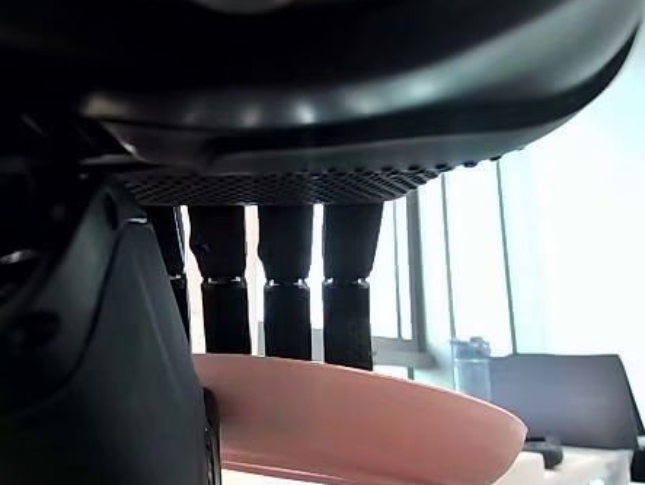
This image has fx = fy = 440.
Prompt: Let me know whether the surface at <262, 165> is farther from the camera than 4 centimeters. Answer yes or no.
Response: yes

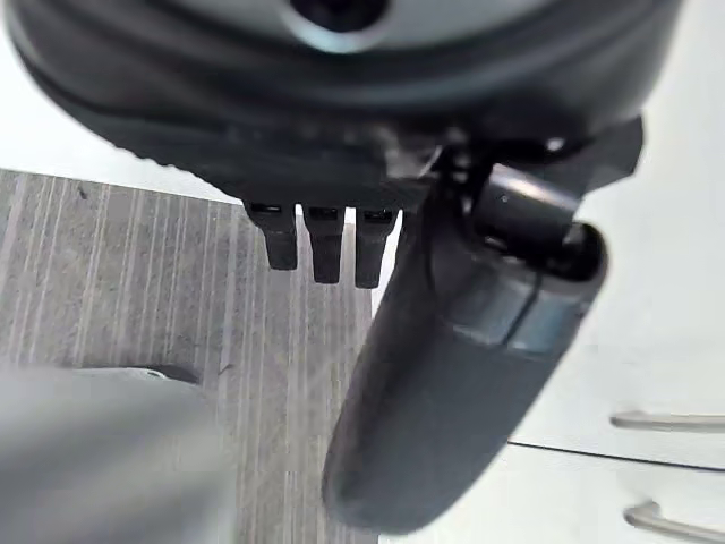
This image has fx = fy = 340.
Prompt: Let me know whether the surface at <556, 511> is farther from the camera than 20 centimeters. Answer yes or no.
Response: yes

